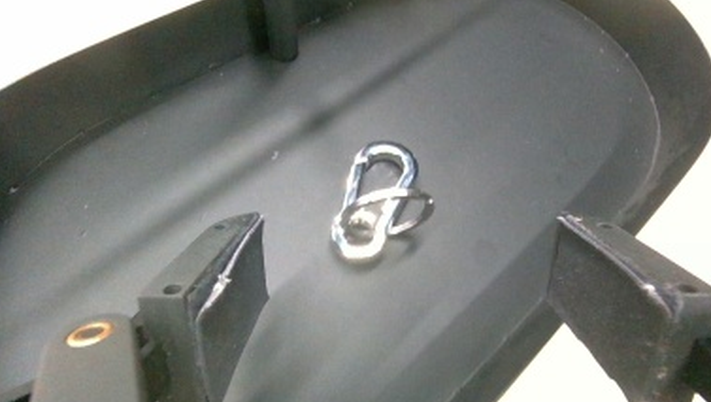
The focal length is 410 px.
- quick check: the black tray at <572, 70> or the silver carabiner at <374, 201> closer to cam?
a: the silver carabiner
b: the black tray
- a
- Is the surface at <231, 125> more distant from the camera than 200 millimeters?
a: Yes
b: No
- b
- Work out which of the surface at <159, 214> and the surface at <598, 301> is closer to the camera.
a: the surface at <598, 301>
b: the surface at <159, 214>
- a
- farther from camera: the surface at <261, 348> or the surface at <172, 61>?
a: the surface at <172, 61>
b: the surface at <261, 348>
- a
